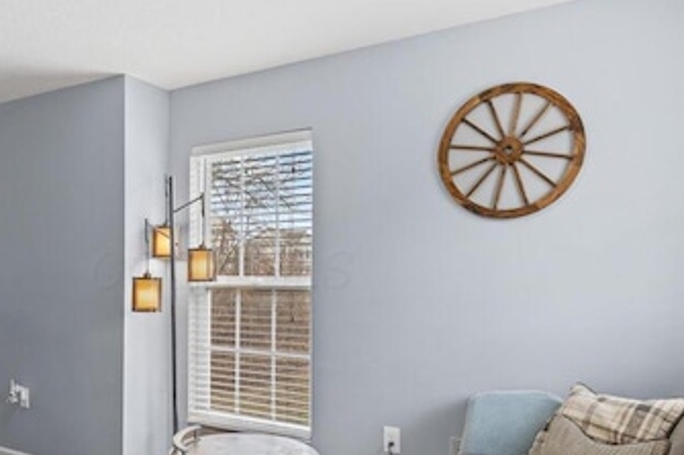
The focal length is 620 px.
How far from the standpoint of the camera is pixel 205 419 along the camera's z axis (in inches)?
143

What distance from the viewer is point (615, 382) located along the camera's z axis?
2.76m

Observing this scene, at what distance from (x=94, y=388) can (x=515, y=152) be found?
258 centimetres

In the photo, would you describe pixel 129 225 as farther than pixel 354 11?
Yes

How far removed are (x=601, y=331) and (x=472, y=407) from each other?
2.00ft

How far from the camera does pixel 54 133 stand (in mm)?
3713

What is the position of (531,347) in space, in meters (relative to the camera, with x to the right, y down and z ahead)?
(0.80, 0.53, 2.90)

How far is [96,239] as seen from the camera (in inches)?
138

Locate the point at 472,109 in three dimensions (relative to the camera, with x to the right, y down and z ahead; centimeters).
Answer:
(56, -53, 305)

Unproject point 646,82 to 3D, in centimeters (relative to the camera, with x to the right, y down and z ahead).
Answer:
(117, -56, 281)

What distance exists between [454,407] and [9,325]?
281 centimetres

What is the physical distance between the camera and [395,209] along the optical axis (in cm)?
318

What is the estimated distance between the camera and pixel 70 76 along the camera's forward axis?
3492 millimetres

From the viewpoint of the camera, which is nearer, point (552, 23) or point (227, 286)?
point (552, 23)

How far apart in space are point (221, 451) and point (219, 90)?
2284mm

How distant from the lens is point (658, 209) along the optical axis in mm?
2762

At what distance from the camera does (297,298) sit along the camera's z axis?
11.3 feet

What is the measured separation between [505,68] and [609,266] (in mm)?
968

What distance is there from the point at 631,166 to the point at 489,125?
59 cm

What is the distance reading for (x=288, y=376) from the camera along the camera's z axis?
3.43 metres
